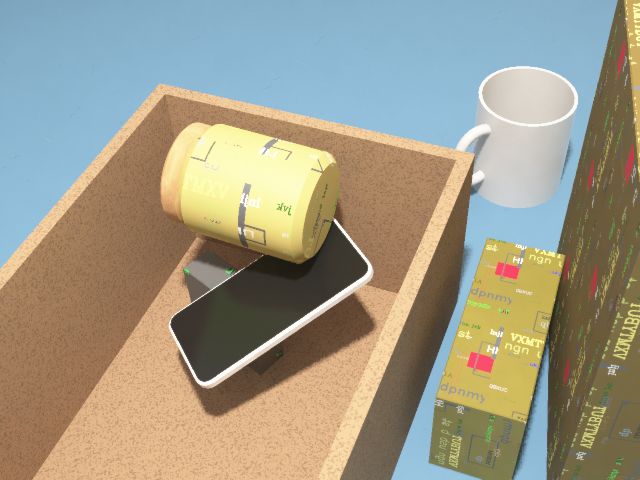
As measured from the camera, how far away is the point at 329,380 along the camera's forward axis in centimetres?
67.6

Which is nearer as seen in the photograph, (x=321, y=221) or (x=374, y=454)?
(x=374, y=454)

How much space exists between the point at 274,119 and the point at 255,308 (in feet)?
0.475

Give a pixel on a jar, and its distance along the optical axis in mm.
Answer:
(251, 190), 571 mm

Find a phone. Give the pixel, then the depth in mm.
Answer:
(265,306), 617 mm

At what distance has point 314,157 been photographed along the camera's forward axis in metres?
0.579

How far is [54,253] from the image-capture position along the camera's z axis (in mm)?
581

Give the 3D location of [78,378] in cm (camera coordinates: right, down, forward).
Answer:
(-18.8, 10.8, 65.3)

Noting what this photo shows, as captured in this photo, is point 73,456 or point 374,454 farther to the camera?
point 73,456

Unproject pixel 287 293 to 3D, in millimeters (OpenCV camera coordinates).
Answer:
(-24, 39, 618)

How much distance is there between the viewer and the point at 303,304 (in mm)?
608

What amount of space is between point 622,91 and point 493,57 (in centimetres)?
50.5

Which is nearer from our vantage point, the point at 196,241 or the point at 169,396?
the point at 169,396

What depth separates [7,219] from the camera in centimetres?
82.2

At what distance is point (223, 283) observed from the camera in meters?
0.642

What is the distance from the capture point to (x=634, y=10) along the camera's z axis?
502 millimetres

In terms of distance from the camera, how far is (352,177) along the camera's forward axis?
2.143ft

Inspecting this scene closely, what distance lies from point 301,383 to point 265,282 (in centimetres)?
9.8

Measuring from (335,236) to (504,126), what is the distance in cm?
20.9
